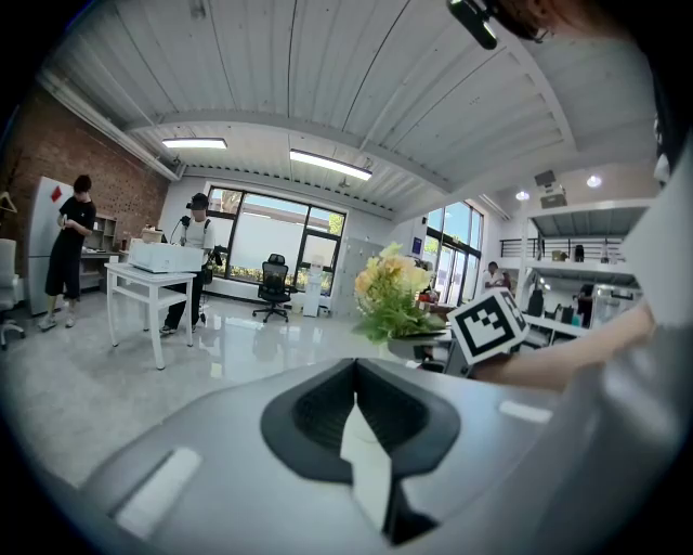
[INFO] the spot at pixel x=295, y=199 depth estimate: 3.64 m
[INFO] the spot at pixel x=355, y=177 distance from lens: 2.83 m
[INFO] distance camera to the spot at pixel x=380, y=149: 1.88 m
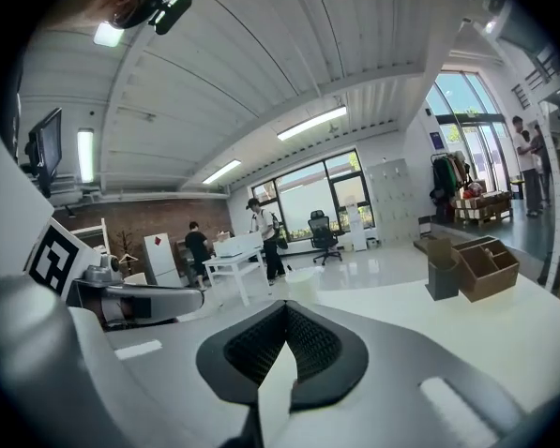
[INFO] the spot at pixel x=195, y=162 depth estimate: 2.79 m
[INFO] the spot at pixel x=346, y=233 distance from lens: 3.36 m
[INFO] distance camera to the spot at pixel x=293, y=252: 4.17 m
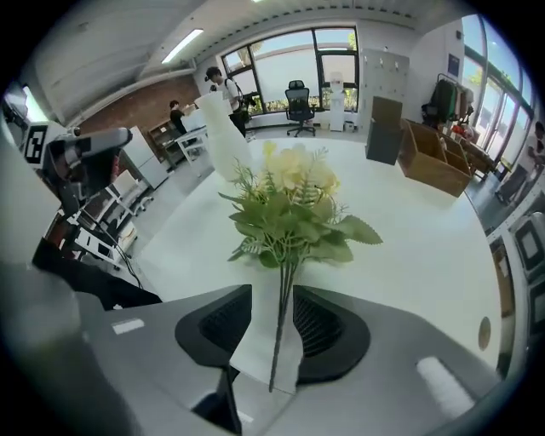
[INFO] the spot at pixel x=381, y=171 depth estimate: 0.24 m
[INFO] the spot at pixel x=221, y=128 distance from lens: 0.22 m
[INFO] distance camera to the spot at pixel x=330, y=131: 2.38 m
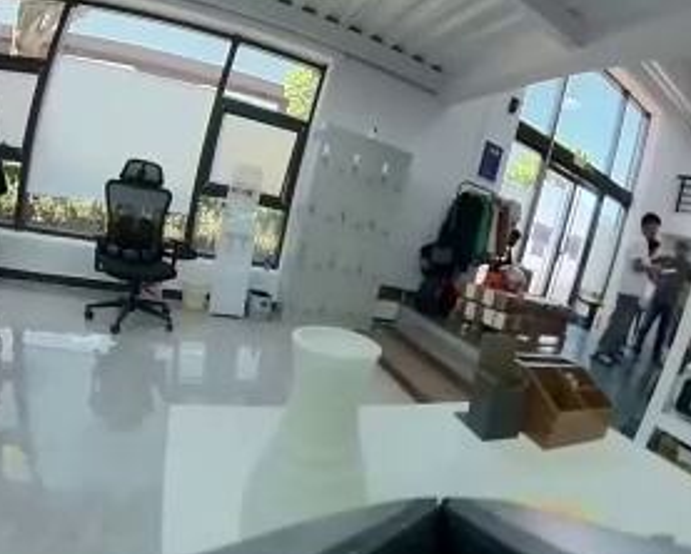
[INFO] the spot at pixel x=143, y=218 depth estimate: 2.90 m
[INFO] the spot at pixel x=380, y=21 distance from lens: 3.14 m
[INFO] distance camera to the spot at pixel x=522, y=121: 4.29 m
